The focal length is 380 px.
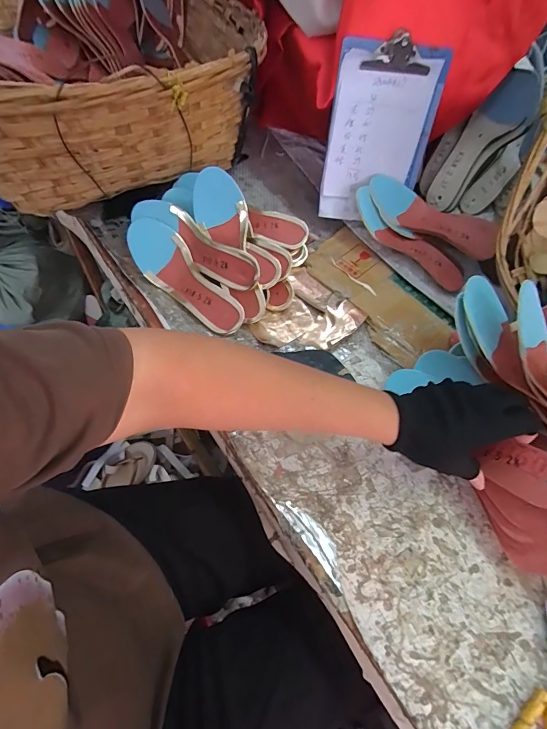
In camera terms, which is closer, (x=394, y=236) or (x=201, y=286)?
(x=201, y=286)

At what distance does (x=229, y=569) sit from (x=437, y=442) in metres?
0.278

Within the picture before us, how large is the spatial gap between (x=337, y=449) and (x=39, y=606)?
0.302 m

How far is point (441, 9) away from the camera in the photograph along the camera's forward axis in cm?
48.8

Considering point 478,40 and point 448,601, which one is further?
point 478,40

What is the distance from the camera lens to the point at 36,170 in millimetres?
474

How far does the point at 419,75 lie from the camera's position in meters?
0.497

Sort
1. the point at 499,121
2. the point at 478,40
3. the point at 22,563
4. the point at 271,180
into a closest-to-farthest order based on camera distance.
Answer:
the point at 22,563
the point at 478,40
the point at 499,121
the point at 271,180

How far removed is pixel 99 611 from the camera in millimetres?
354

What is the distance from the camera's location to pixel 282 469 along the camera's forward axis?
42.3 cm

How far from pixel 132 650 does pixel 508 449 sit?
0.406 m

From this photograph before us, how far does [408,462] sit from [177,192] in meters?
0.473

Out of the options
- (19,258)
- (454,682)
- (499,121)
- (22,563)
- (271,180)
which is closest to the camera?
(22,563)

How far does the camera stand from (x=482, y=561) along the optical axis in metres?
0.390

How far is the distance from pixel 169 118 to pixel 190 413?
0.380 meters

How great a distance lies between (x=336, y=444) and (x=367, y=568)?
12.8 cm

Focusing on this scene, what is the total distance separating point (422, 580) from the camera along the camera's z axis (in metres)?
0.378

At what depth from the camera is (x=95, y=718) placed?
0.987 ft

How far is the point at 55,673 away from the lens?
0.834 ft

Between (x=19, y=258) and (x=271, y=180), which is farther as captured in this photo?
(x=19, y=258)

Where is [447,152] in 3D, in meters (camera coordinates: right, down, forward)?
(0.283, -0.346, 0.621)

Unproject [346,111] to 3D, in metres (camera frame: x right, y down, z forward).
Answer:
(0.099, -0.343, 0.517)

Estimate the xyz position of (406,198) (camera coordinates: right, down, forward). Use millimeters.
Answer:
(202, -252, 580)
